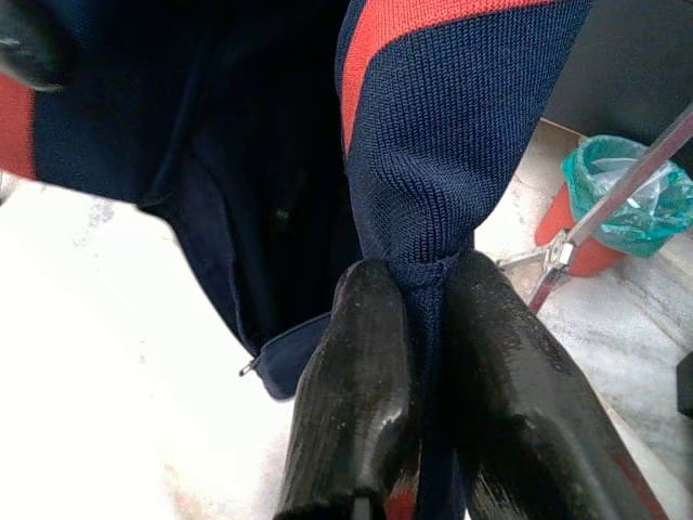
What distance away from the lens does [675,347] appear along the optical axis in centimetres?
91.6

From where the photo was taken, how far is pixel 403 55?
74mm

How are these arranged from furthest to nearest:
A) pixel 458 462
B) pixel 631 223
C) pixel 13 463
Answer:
pixel 631 223, pixel 13 463, pixel 458 462

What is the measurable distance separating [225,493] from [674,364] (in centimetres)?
90.3

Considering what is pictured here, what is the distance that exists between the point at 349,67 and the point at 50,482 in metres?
0.792

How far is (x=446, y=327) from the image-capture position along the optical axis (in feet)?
0.232

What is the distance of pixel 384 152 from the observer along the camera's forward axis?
0.256 ft

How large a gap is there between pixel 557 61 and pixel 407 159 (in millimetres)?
32

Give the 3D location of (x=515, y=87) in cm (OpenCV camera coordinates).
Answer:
(2.8, -2.8, 7.4)

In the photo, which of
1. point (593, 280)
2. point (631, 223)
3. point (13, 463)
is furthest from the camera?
point (593, 280)

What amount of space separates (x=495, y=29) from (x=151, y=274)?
863mm

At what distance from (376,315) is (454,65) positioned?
0.143 feet

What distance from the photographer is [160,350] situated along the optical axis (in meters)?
0.752

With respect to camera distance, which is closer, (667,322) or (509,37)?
(509,37)

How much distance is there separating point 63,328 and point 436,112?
0.858 metres

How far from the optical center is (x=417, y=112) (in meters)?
0.075

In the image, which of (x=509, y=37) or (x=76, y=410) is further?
(x=76, y=410)

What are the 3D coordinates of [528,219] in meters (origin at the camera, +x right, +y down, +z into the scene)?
(0.431, -0.083, 1.046)

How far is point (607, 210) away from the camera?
22.90 inches

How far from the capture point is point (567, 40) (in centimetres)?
7.6

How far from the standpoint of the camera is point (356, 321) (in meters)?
0.064

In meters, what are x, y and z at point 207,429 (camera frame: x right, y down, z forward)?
(-0.234, 0.286, 0.696)

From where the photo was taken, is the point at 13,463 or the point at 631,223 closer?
the point at 13,463
